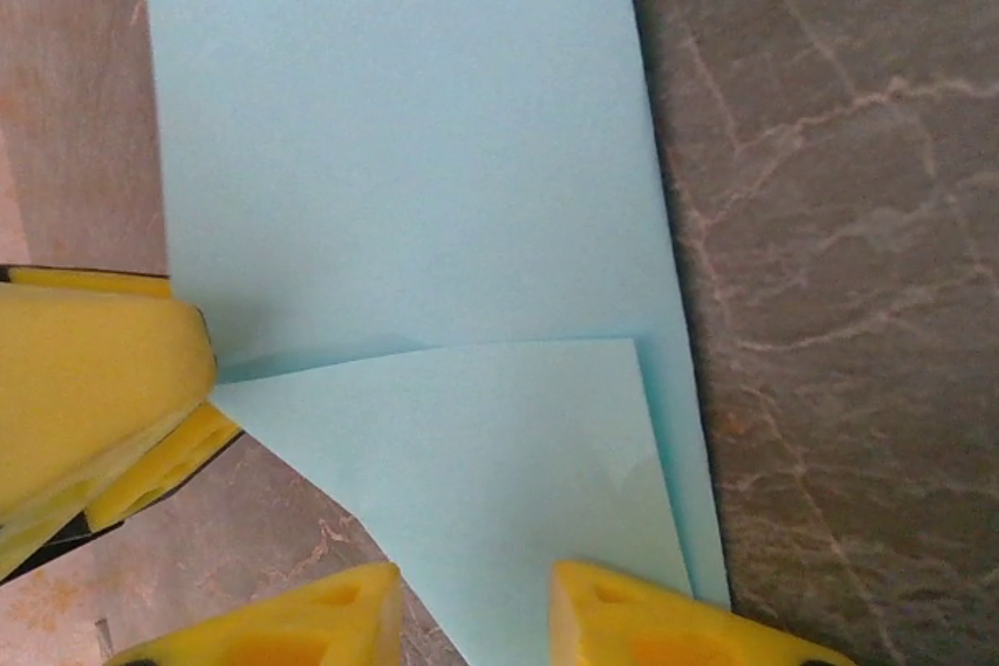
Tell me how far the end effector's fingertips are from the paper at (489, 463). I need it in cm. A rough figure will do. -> 2 centimeters
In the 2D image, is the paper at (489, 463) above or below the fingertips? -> above
